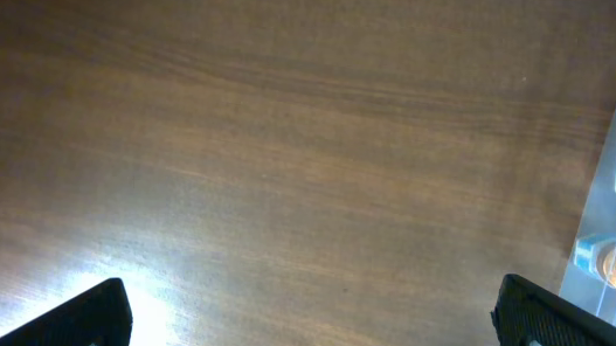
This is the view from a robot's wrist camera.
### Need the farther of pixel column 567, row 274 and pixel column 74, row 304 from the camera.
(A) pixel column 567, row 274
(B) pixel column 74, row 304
(A)

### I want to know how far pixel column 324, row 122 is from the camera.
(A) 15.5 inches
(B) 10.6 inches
(A)

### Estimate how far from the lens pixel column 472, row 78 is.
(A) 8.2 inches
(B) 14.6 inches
(B)

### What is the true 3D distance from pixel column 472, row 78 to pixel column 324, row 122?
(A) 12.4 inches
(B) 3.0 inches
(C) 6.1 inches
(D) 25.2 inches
(C)

